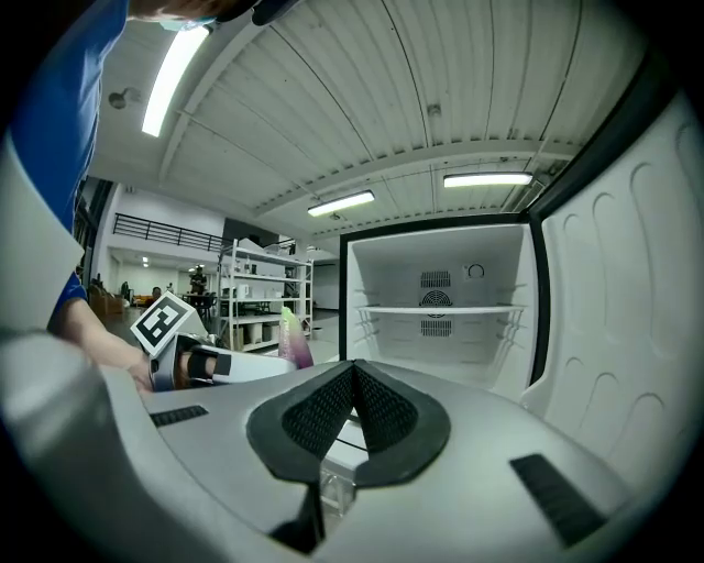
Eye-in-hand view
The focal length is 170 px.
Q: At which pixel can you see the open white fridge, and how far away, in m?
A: <433, 275>, 0.5 meters
